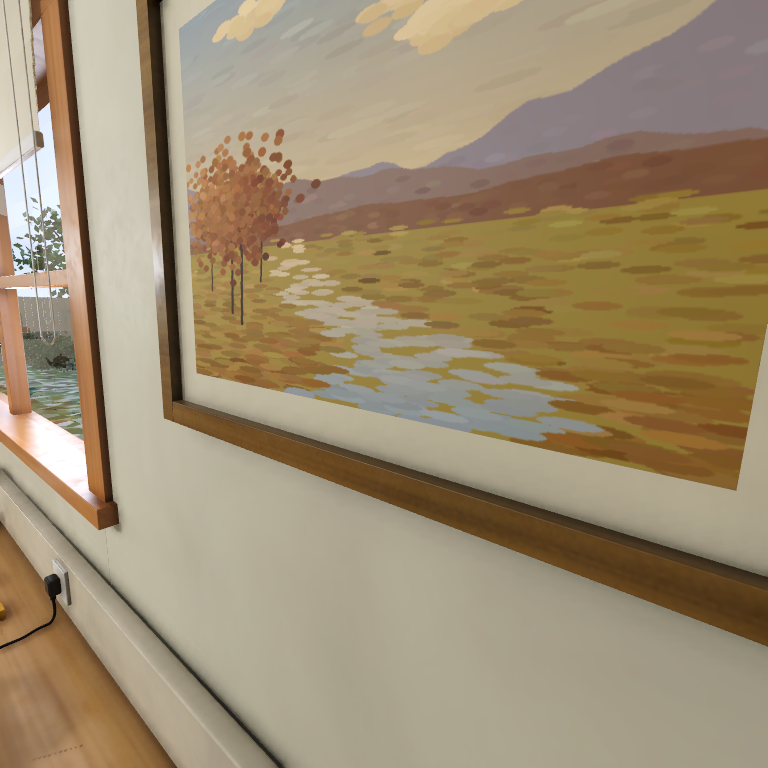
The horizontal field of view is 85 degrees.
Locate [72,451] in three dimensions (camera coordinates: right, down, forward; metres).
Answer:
(-0.807, 0.175, 1.078)

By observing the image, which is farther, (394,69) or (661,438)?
(394,69)

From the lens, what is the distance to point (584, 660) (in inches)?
11.15

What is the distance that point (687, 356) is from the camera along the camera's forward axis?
213 mm

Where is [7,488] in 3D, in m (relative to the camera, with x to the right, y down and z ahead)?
(-1.185, 0.329, 1.309)

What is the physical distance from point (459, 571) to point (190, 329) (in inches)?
16.32

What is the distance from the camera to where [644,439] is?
22.9 centimetres

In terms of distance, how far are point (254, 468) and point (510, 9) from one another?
0.471 meters

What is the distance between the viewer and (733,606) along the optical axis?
20.3cm

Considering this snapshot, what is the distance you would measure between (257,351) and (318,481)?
150 mm

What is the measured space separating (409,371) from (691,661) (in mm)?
248

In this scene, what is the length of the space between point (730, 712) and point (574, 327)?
0.235 meters

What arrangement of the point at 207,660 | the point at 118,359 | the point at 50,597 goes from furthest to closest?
the point at 50,597 > the point at 118,359 > the point at 207,660

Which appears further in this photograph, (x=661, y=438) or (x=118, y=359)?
(x=118, y=359)

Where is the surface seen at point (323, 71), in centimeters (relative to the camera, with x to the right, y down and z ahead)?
(-4.9, -25.3, 33.7)

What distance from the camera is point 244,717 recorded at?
0.591 meters

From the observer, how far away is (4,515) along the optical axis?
133.8 cm

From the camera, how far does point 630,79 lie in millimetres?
213

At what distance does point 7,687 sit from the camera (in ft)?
2.624

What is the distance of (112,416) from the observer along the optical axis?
30.09 inches

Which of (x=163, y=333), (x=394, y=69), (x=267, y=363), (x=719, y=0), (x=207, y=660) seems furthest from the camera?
(x=207, y=660)

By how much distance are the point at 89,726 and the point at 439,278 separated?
3.210ft

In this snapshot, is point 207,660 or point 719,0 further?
point 207,660
